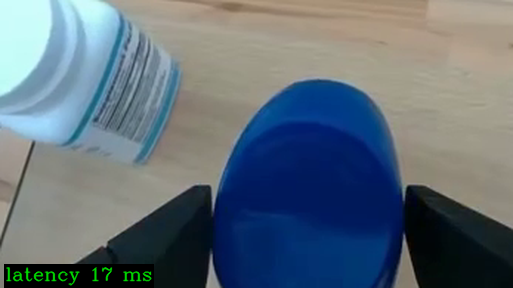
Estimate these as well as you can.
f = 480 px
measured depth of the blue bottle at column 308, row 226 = 3.6 in
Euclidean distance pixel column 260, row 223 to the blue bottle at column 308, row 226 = 0.4 in
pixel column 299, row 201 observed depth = 3.6 in
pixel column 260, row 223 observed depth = 3.6 in
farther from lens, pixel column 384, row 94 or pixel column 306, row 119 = pixel column 384, row 94
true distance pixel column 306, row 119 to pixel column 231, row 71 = 10.6 in
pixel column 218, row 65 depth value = 14.3 in
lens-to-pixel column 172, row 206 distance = 3.7 in
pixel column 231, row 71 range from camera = 14.1 in
